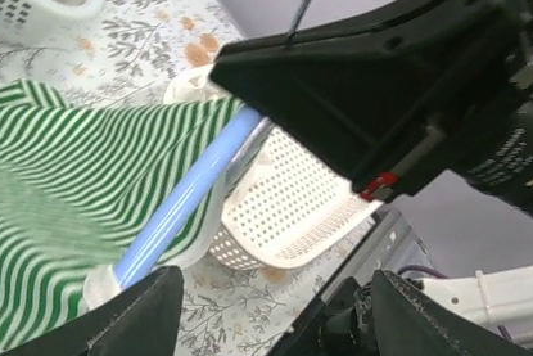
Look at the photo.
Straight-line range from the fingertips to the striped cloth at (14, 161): 0.339 metres.
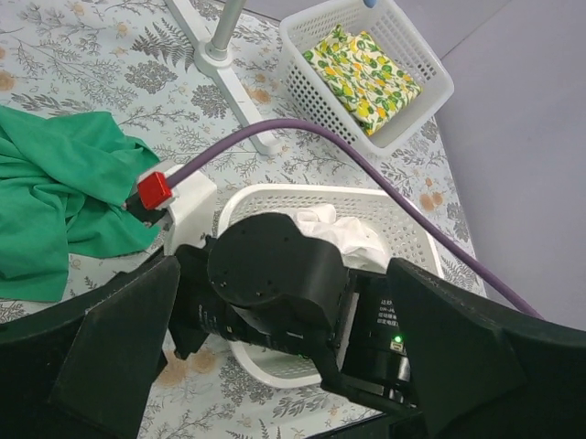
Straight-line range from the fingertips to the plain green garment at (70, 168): 0.337 metres.
